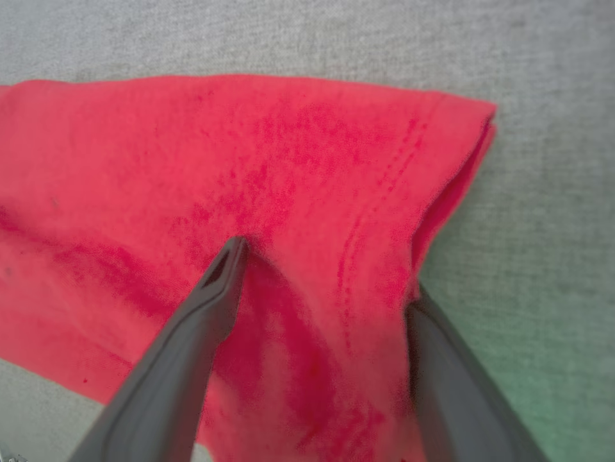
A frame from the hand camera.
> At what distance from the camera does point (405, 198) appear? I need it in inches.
3.3 inches.
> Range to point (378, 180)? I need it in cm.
8.9 centimeters from the camera.
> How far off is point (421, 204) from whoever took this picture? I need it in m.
That's 0.083 meters.
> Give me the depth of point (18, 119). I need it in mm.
The depth is 152 millimeters.
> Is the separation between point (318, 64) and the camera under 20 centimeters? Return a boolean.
true
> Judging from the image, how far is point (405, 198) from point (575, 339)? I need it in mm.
56 millimeters
